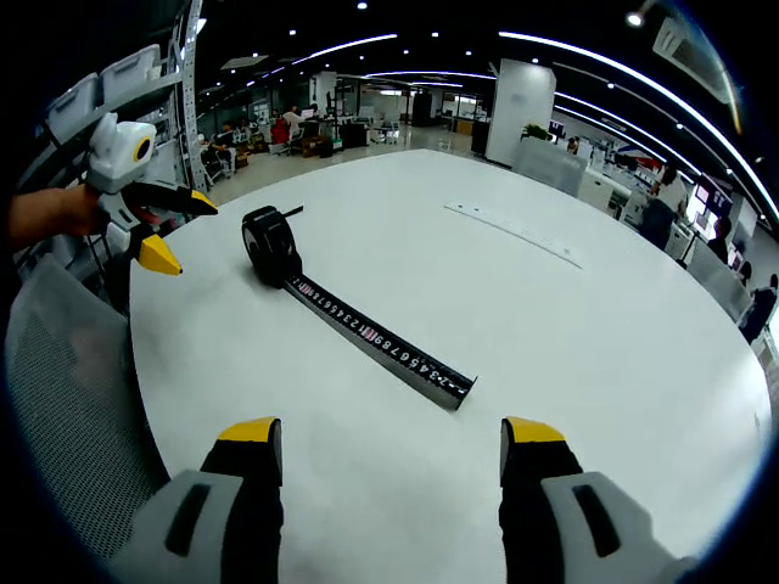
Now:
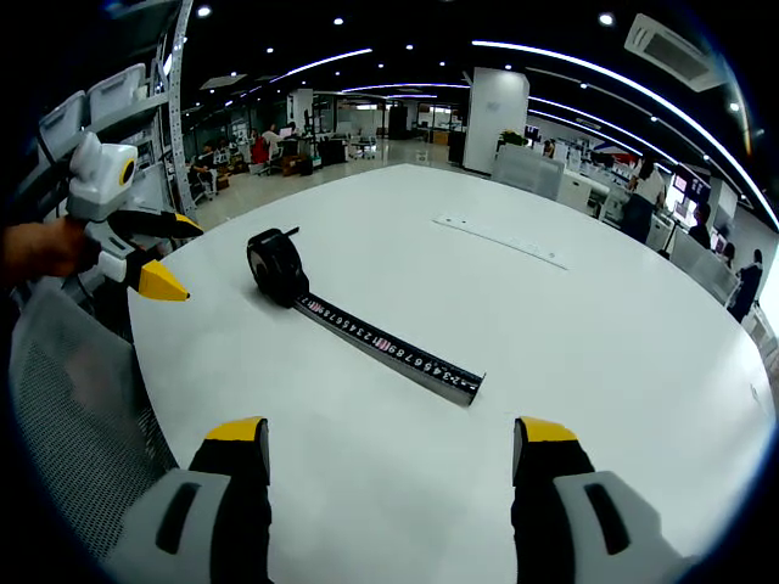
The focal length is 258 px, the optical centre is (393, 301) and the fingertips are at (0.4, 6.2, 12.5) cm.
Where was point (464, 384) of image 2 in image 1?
[452, 386]
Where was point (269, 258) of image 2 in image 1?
[261, 236]
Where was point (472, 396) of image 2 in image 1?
[460, 400]
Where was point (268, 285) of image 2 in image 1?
[259, 264]
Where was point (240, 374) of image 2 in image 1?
[223, 354]
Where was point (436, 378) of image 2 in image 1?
[422, 377]
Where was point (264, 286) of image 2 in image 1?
[257, 265]
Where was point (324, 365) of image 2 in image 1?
[311, 353]
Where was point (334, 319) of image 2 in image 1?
[322, 303]
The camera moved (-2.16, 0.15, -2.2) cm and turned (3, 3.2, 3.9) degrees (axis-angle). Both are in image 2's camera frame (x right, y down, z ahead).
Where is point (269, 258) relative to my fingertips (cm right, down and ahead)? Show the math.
Same point in image 1: (261, 236)
Lens distortion: too large to triangulate
Estimated depth ~ 26.8 cm
Right of the camera ~ -14.2 cm
Down from the camera ~ -4.9 cm
Offset = (right, down, depth) - fingertips = (-14.2, -4.9, 26.8) - (0.4, 6.2, 12.5) = (-14.6, -11.1, 14.3) cm
Between the fingers? no
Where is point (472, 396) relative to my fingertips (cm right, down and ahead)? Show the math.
Same point in image 1: (460, 400)
Lens distortion: too large to triangulate
Estimated depth ~ 20.5 cm
Right of the camera ~ 6.8 cm
Down from the camera ~ 8.2 cm
Offset = (right, down, depth) - fingertips = (6.8, 8.2, 20.5) - (0.4, 6.2, 12.5) = (6.4, 2.0, 8.0) cm
Between the fingers? no
